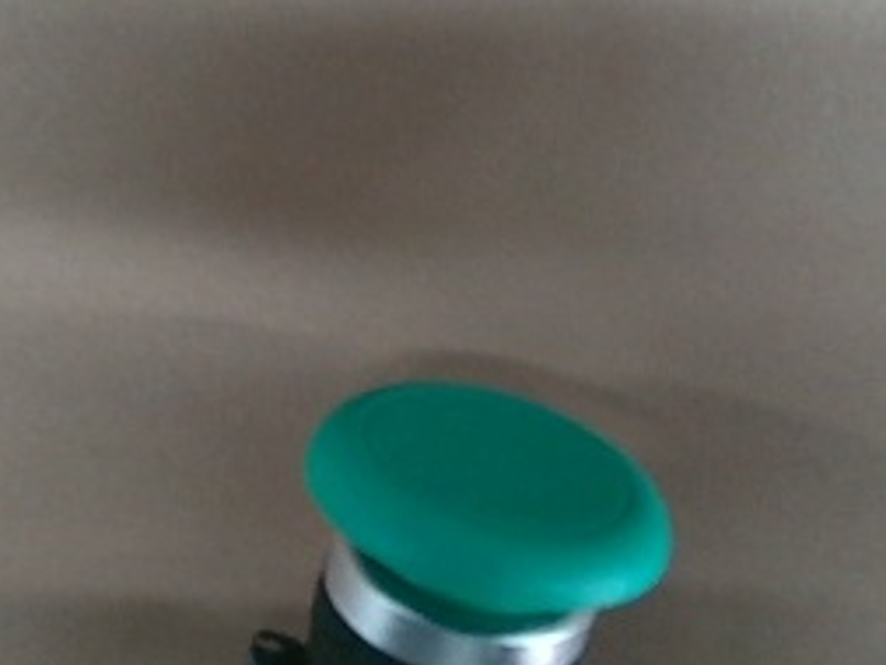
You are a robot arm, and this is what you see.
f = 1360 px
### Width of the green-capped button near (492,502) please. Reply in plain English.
roughly 0.037 m

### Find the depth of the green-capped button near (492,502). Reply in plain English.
0.142 m from the camera.

